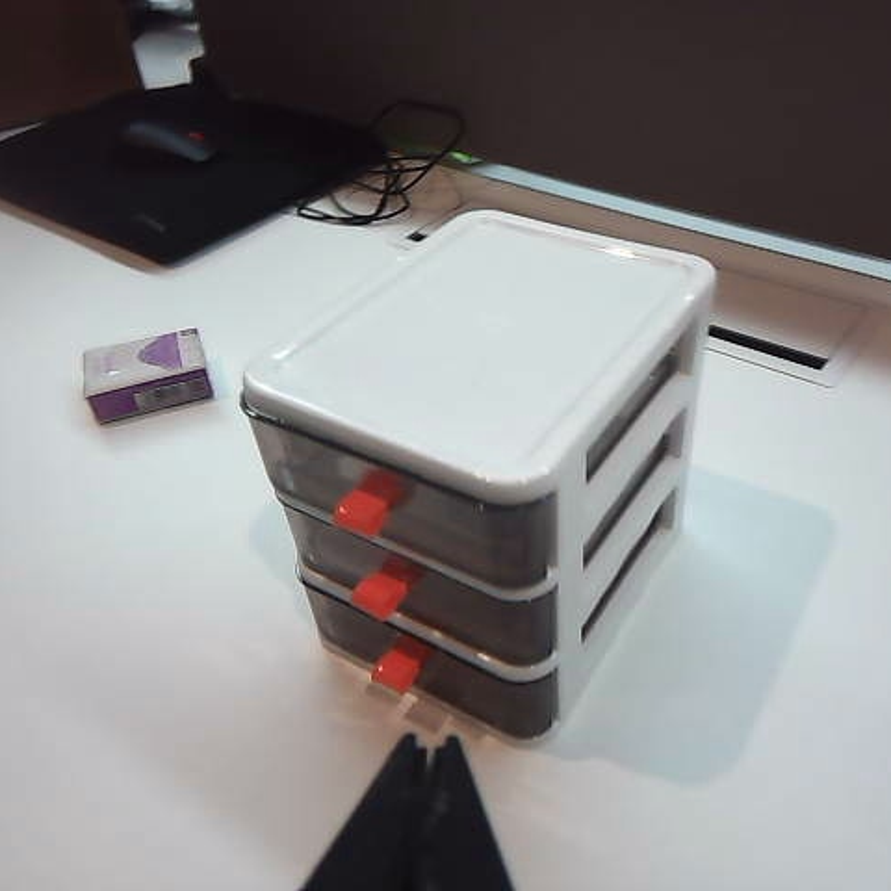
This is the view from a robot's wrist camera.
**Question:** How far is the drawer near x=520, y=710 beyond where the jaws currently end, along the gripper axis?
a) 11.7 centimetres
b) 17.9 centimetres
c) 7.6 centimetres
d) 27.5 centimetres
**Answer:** b

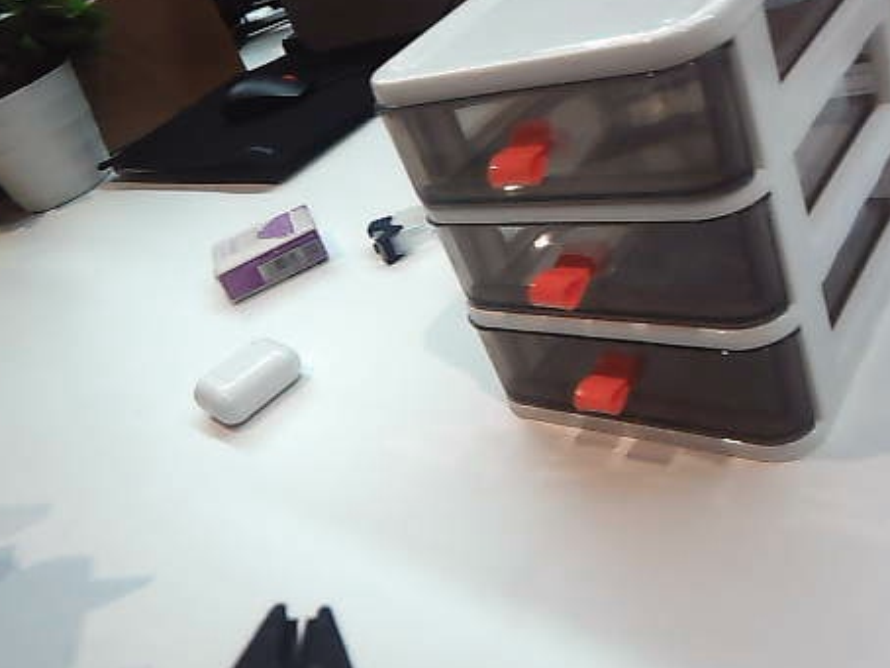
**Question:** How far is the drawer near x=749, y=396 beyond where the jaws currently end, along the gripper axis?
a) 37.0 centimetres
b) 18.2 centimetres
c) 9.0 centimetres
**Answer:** b

